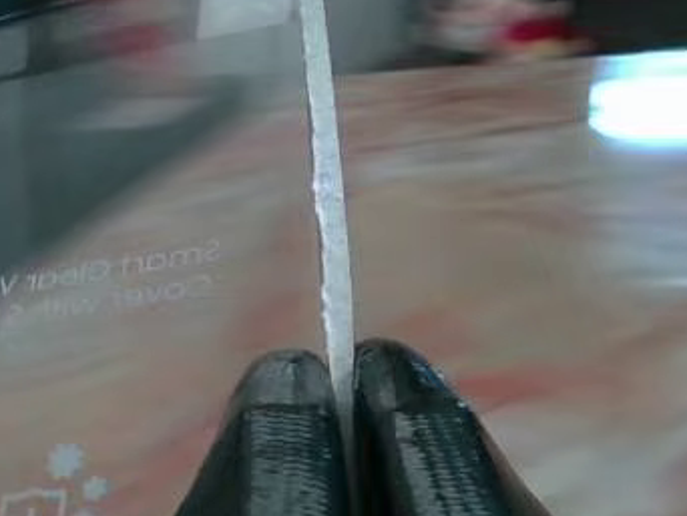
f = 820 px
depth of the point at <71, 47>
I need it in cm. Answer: 17.5 cm.
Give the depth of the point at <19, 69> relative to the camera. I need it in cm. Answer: 17.3 cm.
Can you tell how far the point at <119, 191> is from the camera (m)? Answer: 0.163 m.
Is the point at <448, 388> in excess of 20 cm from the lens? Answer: No.
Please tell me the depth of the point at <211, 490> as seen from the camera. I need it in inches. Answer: 2.6 in.
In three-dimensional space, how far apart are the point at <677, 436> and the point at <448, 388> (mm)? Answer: 182 mm.
